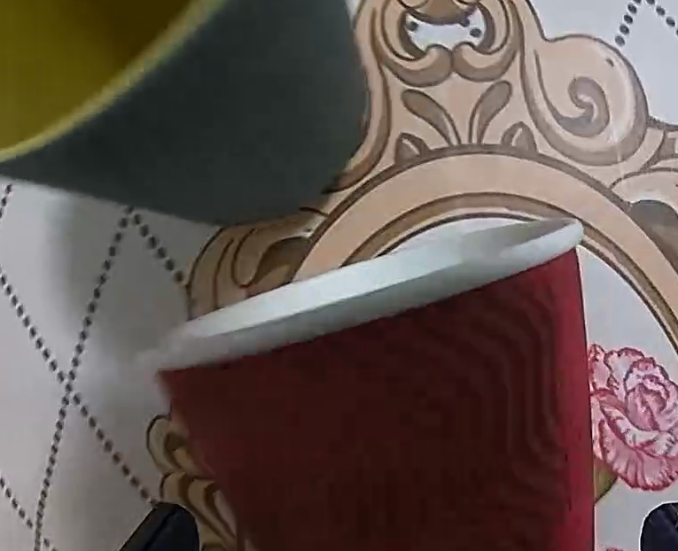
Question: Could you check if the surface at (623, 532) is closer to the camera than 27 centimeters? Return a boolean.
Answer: True

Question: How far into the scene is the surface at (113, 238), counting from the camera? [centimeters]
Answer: It's 18.0 centimeters away.

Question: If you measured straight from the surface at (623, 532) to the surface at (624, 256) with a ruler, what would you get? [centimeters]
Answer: Around 9.2 centimeters, point to point.

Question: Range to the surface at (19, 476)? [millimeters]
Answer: It's roughly 187 millimeters from the lens.

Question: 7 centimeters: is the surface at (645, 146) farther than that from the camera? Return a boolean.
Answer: True

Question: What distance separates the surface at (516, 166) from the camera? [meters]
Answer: It's 0.158 meters away.

